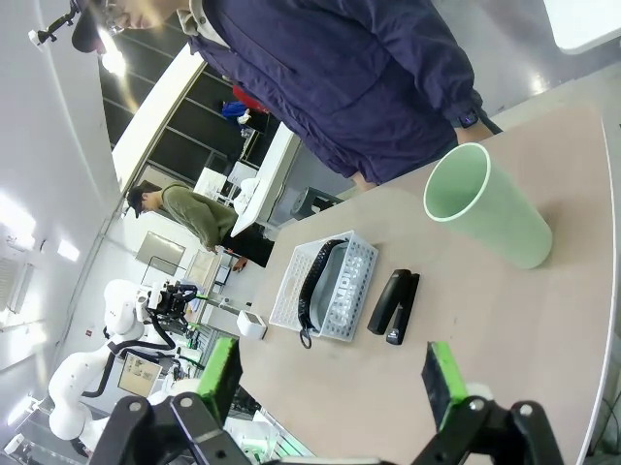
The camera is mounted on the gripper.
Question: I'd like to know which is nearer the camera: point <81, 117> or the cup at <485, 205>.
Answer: cup at <485, 205>

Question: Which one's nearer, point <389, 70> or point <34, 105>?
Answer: point <389, 70>

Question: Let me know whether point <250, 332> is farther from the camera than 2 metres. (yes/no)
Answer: no

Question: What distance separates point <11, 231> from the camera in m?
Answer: 2.15

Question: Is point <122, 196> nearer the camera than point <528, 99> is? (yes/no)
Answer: no

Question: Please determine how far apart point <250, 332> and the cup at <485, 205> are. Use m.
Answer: 0.90

